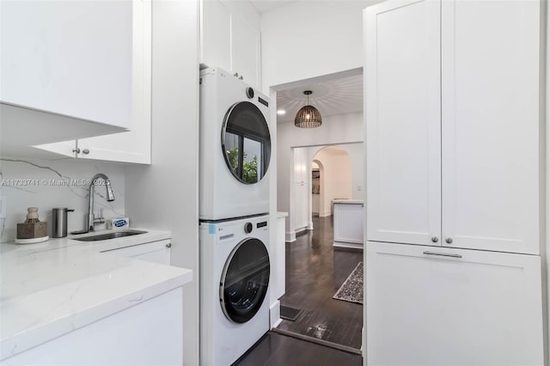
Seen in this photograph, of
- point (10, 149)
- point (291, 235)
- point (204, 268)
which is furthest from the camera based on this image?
point (291, 235)

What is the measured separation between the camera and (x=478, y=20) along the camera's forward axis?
1259mm

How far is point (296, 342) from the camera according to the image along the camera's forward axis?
2.07 metres

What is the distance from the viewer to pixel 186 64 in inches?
67.5

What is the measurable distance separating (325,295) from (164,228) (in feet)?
6.60

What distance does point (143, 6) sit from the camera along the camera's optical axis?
1847 mm

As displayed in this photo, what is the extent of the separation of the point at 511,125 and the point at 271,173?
161 centimetres

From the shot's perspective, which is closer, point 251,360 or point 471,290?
point 471,290

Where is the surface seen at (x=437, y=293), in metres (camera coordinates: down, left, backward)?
(0.57, -0.84, -1.33)

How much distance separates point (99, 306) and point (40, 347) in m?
0.11

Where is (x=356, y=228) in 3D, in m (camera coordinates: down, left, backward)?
(0.92, -1.65, -5.22)

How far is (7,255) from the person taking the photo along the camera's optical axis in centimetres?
108

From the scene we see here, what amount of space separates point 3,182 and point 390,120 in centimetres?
224

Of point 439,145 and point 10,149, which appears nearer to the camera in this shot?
point 10,149

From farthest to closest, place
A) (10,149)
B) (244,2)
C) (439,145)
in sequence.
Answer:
(244,2) > (439,145) > (10,149)

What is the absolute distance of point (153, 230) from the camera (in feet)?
6.09

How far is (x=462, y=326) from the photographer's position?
4.17 ft

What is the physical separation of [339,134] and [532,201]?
4625 mm

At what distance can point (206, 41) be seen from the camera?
1728mm

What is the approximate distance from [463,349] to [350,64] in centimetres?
187

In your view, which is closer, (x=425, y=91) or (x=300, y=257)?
(x=425, y=91)

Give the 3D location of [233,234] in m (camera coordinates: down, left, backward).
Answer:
(0.35, 0.29, -1.76)

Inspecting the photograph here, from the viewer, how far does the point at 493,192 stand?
1.23 metres
